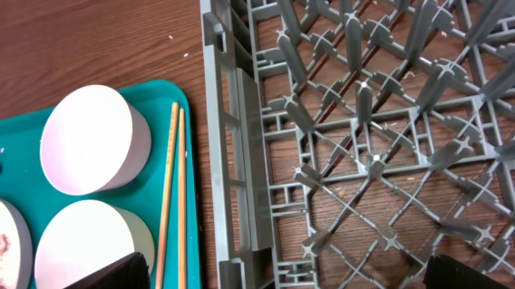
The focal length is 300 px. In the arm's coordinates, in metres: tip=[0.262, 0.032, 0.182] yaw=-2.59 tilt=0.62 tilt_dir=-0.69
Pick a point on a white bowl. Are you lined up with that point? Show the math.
White bowl: pixel (95, 140)
Where the gripper would land if it went straight down: (333, 229)
Offset right in the picture ~ -0.272 m
Offset up in the picture ~ 0.096 m
Picture right, in the arm's axes = (cos(yaw), sin(yaw)) = (cos(-2.59), sin(-2.59)) = (-0.852, -0.524)
Picture up, in the arm's axes = (-sin(yaw), cos(yaw)) = (0.524, -0.852)
Move = offset right * picture right + offset up * picture up = -0.272 * (-0.852, -0.524) + 0.096 * (0.524, -0.852) = (0.282, 0.061) m
Goal = tip + move = (0.262, 0.032) + (0.282, 0.061) = (0.544, 0.093) m
Length of the move = sqrt(0.282**2 + 0.061**2) = 0.289 m
Lined up (within 0.02 m)? 0.289 >= 0.02, so no
